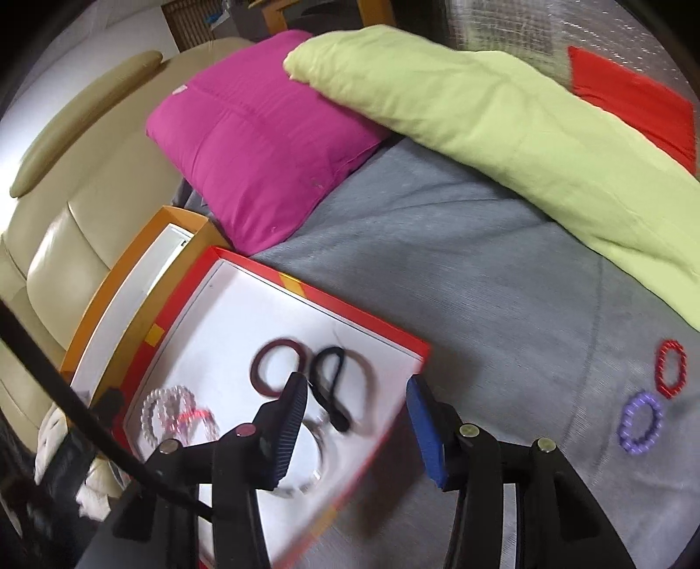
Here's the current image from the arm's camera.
> The grey blanket at <460, 263> is how far from the camera?
~21.9 centimeters
> Tell me the distance from the viewpoint to the surface at <301, 132>.
~26.1 centimeters
> Find the distance between the surface at <467, 313> and the camera.
~19.5 centimeters
> Is the distance from the camera to the surface at <329, 87> smaller than the distance from the camera to the surface at <299, 503>? (yes/no)
No
> Which is nearer in depth, the surface at <306, 531> or the surface at <526, 117>?
The surface at <306, 531>
> I want to know how far the surface at <411, 349> is from the camera.
~17.5 centimeters
